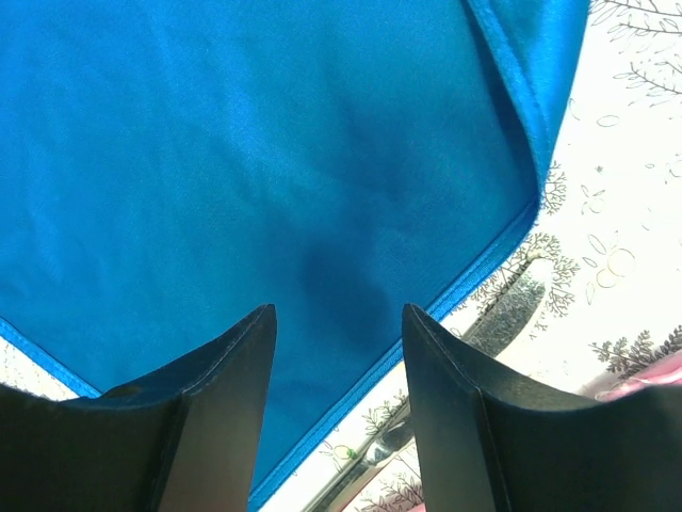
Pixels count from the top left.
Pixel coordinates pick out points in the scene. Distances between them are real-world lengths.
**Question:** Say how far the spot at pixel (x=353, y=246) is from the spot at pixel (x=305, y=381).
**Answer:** The distance of the spot at pixel (x=353, y=246) from the spot at pixel (x=305, y=381) is about 6.8 cm.

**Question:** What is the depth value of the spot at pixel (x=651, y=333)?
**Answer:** The spot at pixel (x=651, y=333) lies at roughly 16.2 cm from the camera.

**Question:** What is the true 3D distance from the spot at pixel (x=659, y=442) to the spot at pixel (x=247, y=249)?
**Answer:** The segment joining the spot at pixel (x=659, y=442) and the spot at pixel (x=247, y=249) has a length of 16.2 cm.

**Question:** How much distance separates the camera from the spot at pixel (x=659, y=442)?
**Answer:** The camera is separated from the spot at pixel (x=659, y=442) by 3.3 cm.

